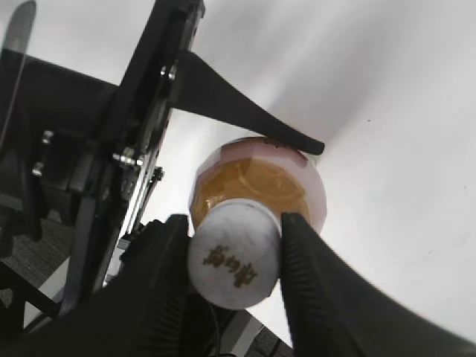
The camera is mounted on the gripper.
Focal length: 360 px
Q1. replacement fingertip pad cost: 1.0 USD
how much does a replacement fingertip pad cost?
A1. A replacement fingertip pad costs 1.0 USD.

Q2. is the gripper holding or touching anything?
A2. It appears to have its fingers around a rounded orange-brown object with a white top.

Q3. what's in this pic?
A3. A close-up from a gripper camera shows black gripper parts around a rounded orange-brown object with a white top, over a pale surface.

